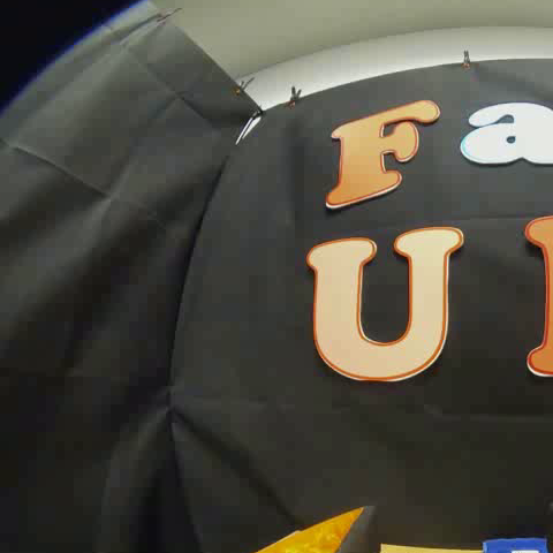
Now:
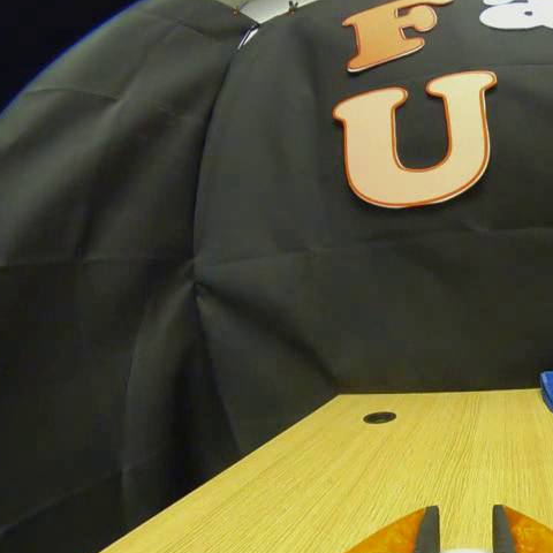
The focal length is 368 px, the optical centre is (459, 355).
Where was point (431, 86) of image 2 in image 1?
[399, 243]
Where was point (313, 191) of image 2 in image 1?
[284, 343]
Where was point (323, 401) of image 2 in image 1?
[280, 535]
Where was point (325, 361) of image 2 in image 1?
[283, 502]
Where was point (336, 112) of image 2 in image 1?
[310, 258]
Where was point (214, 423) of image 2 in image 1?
[181, 535]
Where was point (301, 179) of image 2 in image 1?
[273, 328]
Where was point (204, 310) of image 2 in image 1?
[177, 436]
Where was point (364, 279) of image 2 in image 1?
[322, 438]
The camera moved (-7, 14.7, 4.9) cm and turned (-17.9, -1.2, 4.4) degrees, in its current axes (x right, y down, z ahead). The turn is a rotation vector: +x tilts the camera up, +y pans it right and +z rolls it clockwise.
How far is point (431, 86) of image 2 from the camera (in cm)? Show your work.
In image 1: (399, 243)
Lens distortion: too large to triangulate
Depth by eye ≈ 52.2 cm
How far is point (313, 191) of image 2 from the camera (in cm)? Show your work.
In image 1: (284, 343)
Lens distortion: too large to triangulate
Depth by eye ≈ 60.0 cm
